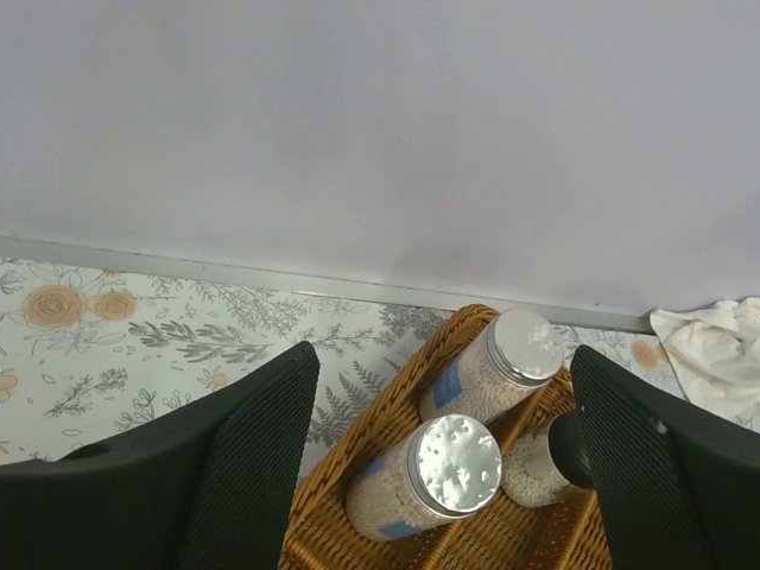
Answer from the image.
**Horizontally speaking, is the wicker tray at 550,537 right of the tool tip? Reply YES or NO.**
YES

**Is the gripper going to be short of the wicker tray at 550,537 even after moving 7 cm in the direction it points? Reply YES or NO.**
NO

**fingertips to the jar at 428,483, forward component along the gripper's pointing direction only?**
0.018 m

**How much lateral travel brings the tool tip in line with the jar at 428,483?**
left by 0.012 m

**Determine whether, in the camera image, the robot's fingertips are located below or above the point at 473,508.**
above

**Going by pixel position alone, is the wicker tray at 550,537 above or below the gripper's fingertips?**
below

